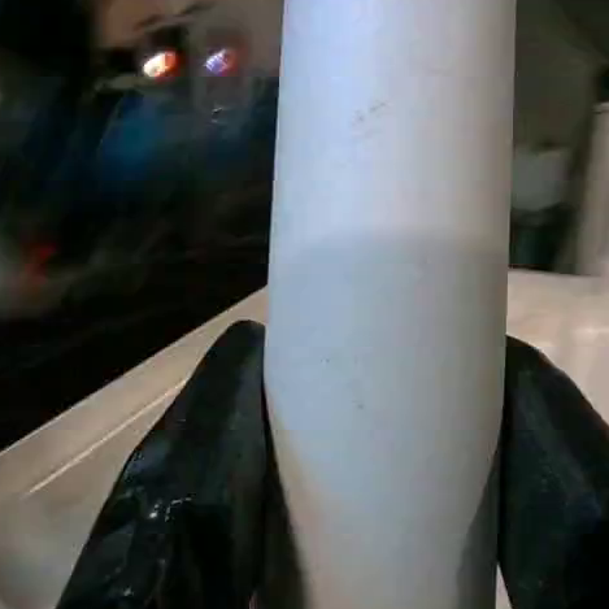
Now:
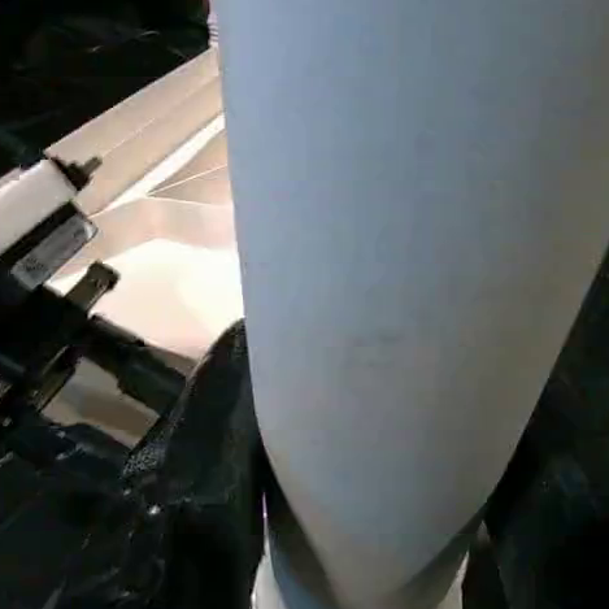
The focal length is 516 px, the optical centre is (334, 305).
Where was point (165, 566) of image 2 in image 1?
on the gripper
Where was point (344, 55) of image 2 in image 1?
out of view
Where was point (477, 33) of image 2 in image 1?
out of view
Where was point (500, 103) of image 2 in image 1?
out of view
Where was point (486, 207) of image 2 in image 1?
out of view
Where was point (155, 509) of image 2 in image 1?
on the gripper
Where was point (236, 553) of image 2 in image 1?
on the gripper
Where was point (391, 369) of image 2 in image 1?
out of view
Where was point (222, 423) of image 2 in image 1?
on the gripper
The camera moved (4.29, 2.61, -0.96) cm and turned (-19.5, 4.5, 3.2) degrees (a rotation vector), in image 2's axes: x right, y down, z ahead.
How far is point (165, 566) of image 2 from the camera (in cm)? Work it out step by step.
Same point in image 1: it moves with the camera, so can't triangulate
Estimated depth ≈ 5.3 cm
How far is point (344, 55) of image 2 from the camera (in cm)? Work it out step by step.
Same point in image 1: out of view, so can't triangulate
Estimated depth ≈ 3.9 cm
